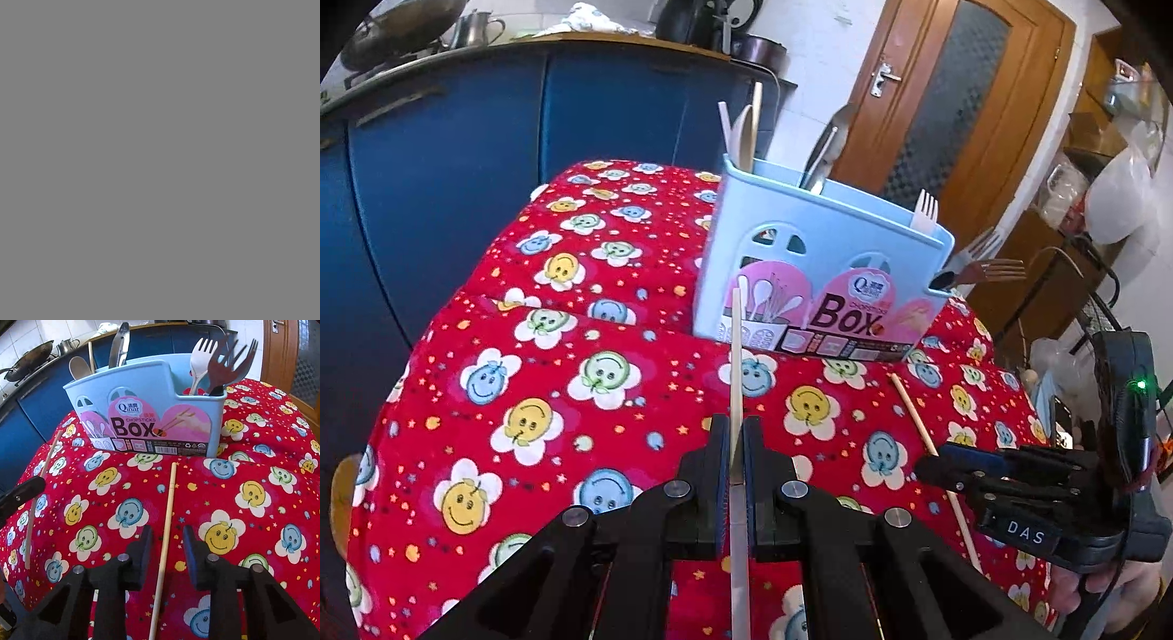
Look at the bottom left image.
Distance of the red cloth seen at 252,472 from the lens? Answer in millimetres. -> 139 mm
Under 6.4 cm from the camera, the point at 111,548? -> nope
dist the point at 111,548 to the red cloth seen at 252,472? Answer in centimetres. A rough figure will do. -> 16 cm
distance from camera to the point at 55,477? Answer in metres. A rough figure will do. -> 0.20 m
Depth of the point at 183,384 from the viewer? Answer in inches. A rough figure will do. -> 6 in
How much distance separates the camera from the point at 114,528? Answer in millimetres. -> 136 mm
